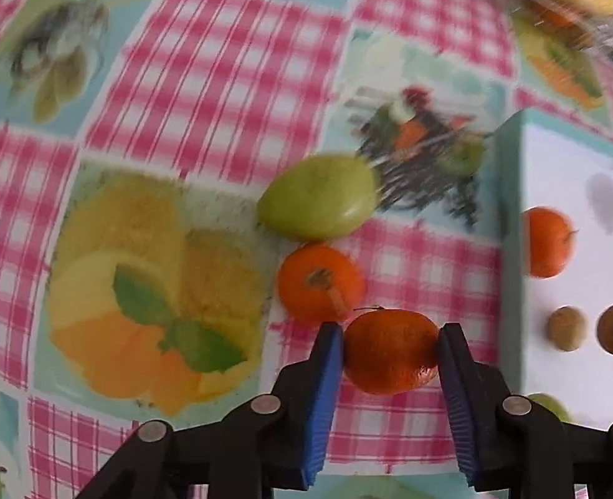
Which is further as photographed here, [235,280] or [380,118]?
[380,118]

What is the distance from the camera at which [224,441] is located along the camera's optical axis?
0.070 meters

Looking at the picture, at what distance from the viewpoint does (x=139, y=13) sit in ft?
0.618

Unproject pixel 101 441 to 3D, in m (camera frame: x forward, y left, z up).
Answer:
(0.146, 0.101, -0.089)

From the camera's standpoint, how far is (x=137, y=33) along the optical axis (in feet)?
0.610

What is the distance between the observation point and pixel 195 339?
16.5 centimetres

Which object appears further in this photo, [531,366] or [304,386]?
[531,366]

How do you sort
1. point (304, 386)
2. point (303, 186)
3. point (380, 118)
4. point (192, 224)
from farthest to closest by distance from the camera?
point (380, 118), point (192, 224), point (303, 186), point (304, 386)

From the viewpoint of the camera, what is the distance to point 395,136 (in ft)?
0.663

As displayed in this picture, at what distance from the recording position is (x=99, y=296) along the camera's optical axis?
160mm

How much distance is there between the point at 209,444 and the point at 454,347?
0.069m

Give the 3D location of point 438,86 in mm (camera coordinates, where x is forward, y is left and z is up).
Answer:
(212, -79, 102)

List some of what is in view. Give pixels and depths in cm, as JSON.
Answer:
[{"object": "tangerine", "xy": [389, 360], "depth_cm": 11.5}, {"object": "green fruit", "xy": [321, 198], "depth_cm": 15.5}]

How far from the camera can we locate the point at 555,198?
210mm

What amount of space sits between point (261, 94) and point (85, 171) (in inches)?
4.00

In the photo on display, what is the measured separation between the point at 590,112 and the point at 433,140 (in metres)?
0.164

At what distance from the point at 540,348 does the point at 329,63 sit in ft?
0.686

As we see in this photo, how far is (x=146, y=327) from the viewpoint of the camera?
161mm
